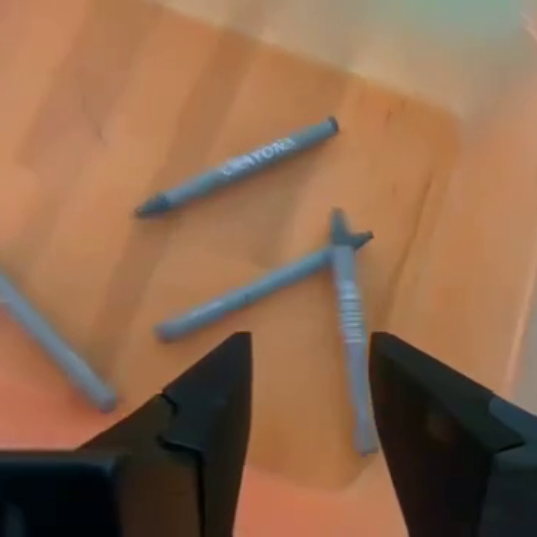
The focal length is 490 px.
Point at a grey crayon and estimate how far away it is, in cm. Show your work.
Location: (342, 248)
Opposite edges: (337, 209), (368, 453)
Apparent size = √((368 − 337)² + (453 − 209)²) = 246 px
Physical size ≈ 9.0 cm
Depth = focal length × physical size / apparent size = 490 × 9.0 / 246 = 17.9 cm
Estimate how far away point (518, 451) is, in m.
0.058
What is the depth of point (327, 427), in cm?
16.9
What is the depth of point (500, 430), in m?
0.064
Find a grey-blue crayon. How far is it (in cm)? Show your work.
Location: (246, 164)
Opposite edges: (136, 213), (338, 124)
Apparent size = √((338 − 136)² + (213 − 124)²) = 221 px
Physical size ≈ 8.7 cm
Depth = focal length × physical size / apparent size = 490 × 8.7 / 221 = 19.3 cm
